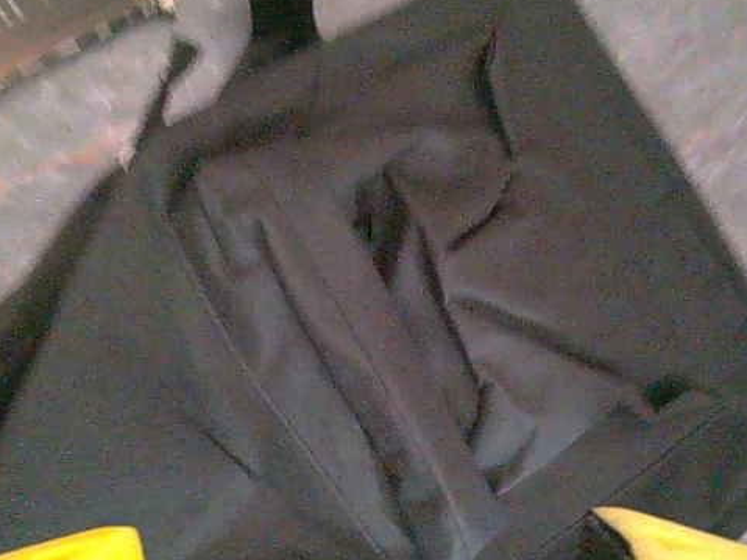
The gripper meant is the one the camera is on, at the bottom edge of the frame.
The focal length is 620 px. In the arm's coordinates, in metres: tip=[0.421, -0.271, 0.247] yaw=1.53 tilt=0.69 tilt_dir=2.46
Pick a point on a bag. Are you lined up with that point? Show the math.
Bag: at (410, 306)
Spot straight below the gripper: (189, 439)
Gap right in the image: about 0.087 m
Gap up in the image: about 0.051 m
Image right, in the arm's axes = (cos(yaw), sin(yaw)) = (cos(1.53), sin(1.53)) = (0.041, 0.999)
Image up, in the arm's axes = (-sin(yaw), cos(yaw)) = (-0.999, 0.041)
Move = gap right * image right + gap up * image up = 0.087 * (0.041, 0.999) + 0.051 * (-0.999, 0.041) = (-0.047, 0.089) m
Goal = tip + move = (0.421, -0.271) + (-0.047, 0.089) = (0.374, -0.182) m
Distance to move = sqrt((-0.047)^2 + 0.089^2) = 0.101 m
Lined up (within 0.02 m)? 0.101 >= 0.02, so no
